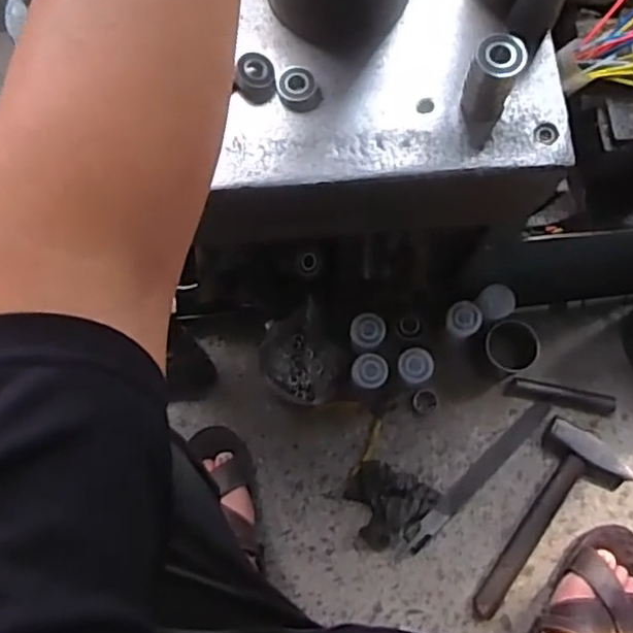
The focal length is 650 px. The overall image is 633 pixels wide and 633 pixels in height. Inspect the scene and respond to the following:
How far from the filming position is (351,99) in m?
0.552

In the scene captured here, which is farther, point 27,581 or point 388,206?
point 388,206

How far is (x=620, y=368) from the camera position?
95.1cm

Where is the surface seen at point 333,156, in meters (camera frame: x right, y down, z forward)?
(0.014, -0.135, 0.538)

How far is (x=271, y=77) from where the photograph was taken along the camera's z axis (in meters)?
0.545

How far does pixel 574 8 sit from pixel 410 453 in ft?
1.922

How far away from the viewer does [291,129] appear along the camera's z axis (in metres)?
0.549

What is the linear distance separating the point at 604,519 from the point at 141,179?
863mm

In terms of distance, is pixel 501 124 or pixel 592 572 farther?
pixel 592 572

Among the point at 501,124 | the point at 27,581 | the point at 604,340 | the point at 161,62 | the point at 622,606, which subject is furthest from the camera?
the point at 604,340

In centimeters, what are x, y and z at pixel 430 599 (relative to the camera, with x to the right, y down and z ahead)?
(14.7, 36.6, 86.7)

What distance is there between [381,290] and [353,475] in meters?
0.257

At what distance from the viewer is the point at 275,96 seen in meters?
0.551

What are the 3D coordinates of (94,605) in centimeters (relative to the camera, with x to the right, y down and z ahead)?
(-7.1, 9.2, 21.0)

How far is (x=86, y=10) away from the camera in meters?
0.228

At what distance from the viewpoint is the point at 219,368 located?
937 millimetres

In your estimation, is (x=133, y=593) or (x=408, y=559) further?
(x=408, y=559)

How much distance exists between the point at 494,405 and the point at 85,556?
781 mm

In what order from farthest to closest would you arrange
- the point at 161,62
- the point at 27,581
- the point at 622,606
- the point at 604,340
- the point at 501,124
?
the point at 604,340
the point at 622,606
the point at 501,124
the point at 161,62
the point at 27,581

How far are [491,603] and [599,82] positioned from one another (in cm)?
64.5

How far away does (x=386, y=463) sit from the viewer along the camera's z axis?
886 mm

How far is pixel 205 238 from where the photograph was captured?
86.0cm

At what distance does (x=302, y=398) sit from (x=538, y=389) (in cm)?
33.1
